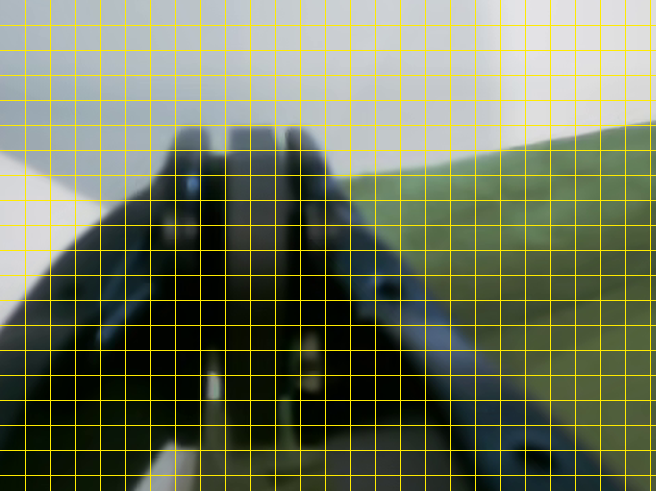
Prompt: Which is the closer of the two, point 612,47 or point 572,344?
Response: point 572,344

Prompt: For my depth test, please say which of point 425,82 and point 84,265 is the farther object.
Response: point 425,82

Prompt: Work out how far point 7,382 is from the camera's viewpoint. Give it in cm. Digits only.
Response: 6.7

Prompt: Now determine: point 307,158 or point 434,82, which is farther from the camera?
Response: point 434,82

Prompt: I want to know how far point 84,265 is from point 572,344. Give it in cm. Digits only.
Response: 16.1

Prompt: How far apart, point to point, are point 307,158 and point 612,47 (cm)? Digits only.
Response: 17.4

